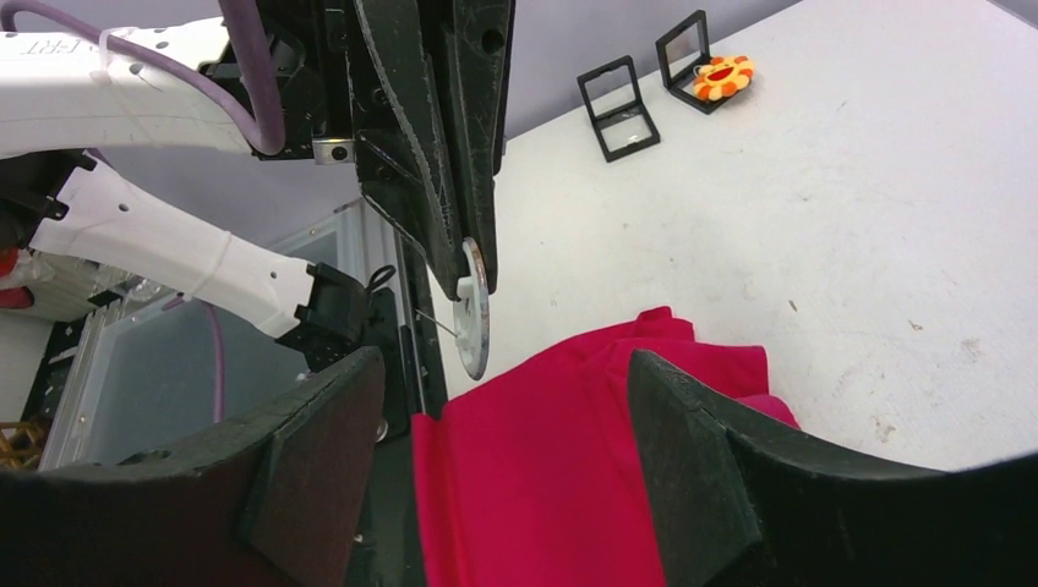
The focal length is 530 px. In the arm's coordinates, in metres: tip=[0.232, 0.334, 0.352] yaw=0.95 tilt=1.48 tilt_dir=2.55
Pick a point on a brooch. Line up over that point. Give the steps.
Brooch: pixel (473, 312)
Spot straight below the gripper: (664, 549)
Error right in the image ≈ -0.011 m
Error up in the image ≈ 0.017 m
Image right, in the arm's axes = (cos(yaw), sin(yaw)) = (cos(0.95), sin(0.95)) = (0.582, 0.813)
Image up, in the arm's axes = (-sin(yaw), cos(yaw)) = (-0.813, 0.582)
Move = error right · image right + error up · image up = -0.011 · (0.582, 0.813) + 0.017 · (-0.813, 0.582) = (-0.020, 0.001) m
Goal = tip + move = (0.232, 0.334) + (-0.020, 0.001) = (0.212, 0.335) m
Distance to move = √((-0.020)² + 0.001²) = 0.02002 m
Already lined up (within 0.02 m)? 0.02002 ≥ 0.02, so no
